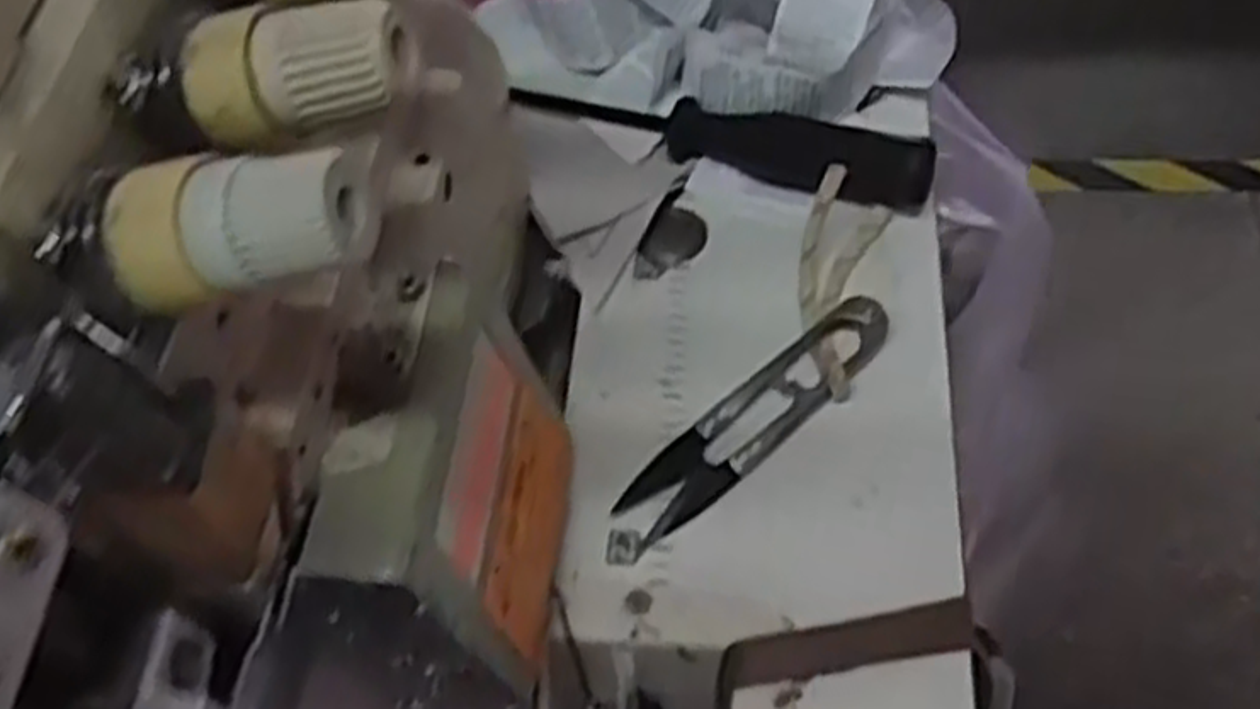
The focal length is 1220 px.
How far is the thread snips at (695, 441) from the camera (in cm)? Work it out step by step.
Opposite edges: (612, 516), (871, 297)
Real size ≈ 9.9 cm
Size in the image = √((871 − 612)² + (516 − 297)²) = 339 px
Distance from the camera = focal length × real size / size in the image = 1220 × 9.9 / 339 = 35.6 cm
